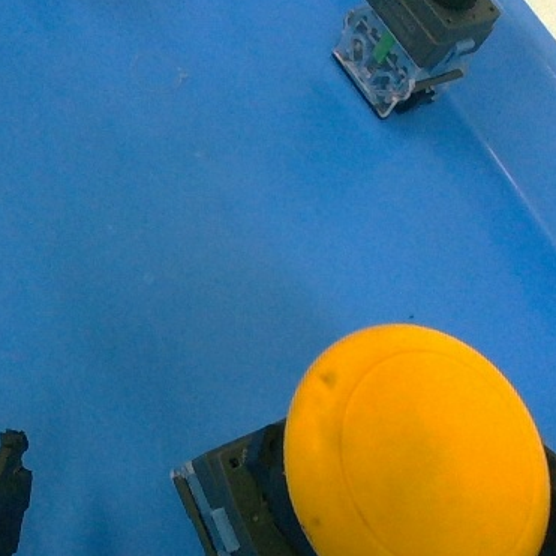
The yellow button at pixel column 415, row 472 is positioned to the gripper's right.
